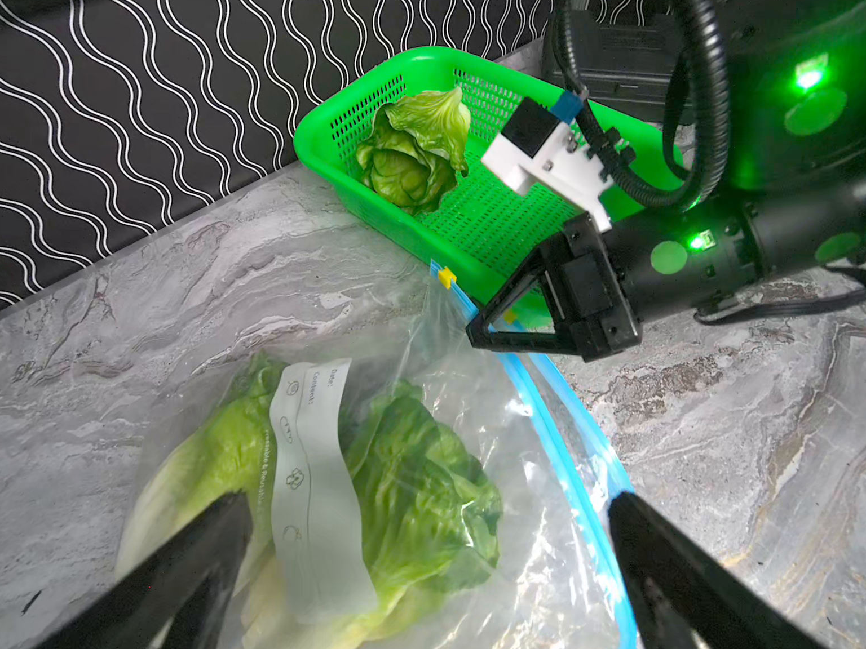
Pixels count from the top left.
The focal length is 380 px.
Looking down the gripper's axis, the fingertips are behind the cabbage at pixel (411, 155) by 0.37 meters.
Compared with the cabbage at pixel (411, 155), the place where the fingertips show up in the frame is lower.
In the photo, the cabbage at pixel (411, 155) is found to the left of the gripper.
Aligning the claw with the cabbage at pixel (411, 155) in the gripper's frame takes 0.02 meters to the left and 0.04 meters up.
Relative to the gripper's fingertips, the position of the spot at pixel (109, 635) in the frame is lower.
